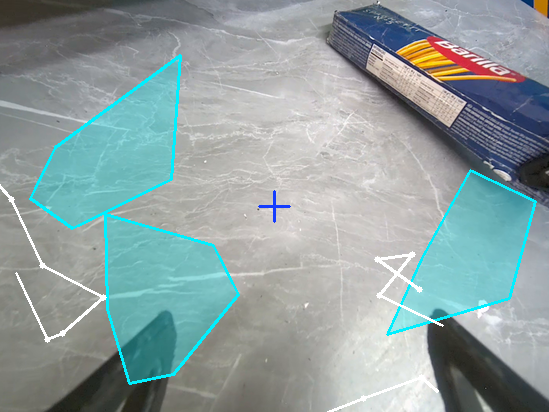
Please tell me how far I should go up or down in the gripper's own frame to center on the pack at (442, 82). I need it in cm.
up 5.6 centimeters

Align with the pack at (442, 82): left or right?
right

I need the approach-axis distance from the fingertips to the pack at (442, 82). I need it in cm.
16.6 centimeters

